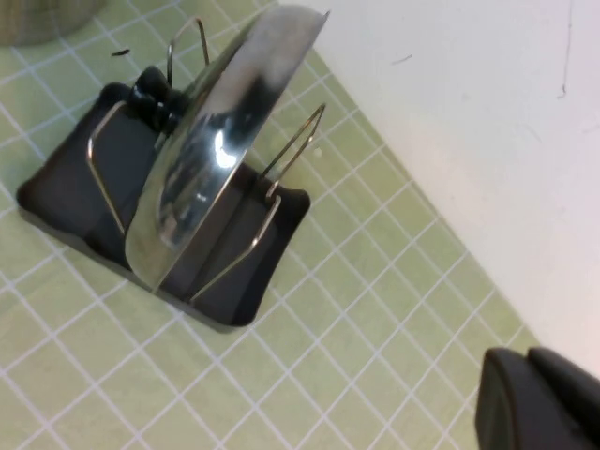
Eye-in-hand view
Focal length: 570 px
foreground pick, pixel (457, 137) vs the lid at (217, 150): The lid at (217, 150)
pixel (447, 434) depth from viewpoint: 52.6 centimetres
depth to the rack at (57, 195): 45.4 centimetres
